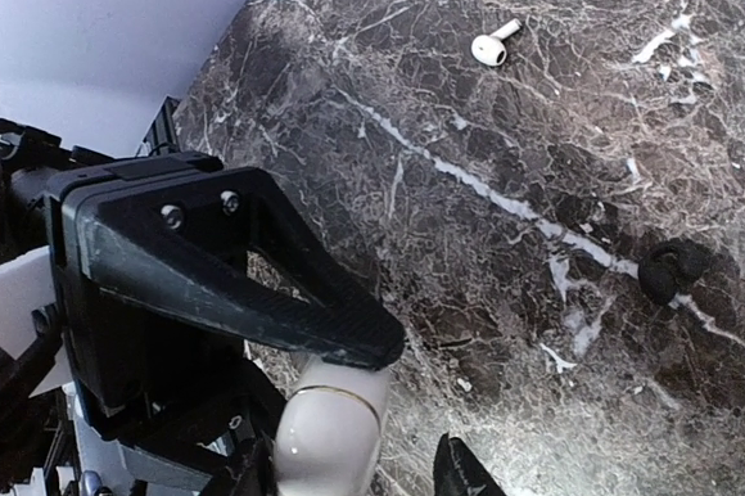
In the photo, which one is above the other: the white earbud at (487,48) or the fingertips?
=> the white earbud at (487,48)
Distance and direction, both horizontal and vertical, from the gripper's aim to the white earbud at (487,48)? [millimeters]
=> 71 right, then 86 up
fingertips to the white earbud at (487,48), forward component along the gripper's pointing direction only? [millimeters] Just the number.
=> 166
